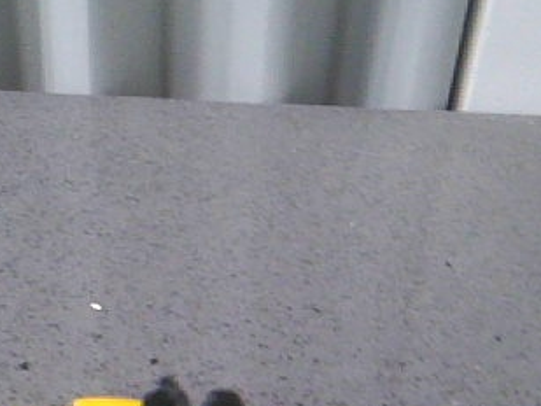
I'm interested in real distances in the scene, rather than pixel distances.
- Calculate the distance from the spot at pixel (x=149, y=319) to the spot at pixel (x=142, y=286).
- 27 mm
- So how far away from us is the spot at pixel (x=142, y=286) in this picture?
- 445 mm
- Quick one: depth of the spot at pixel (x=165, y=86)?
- 675 mm
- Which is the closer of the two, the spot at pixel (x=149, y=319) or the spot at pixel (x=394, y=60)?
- the spot at pixel (x=149, y=319)
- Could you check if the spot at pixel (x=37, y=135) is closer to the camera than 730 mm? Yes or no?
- yes
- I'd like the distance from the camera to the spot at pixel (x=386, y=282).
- 466 mm
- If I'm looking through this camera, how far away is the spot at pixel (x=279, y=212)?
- 518 mm
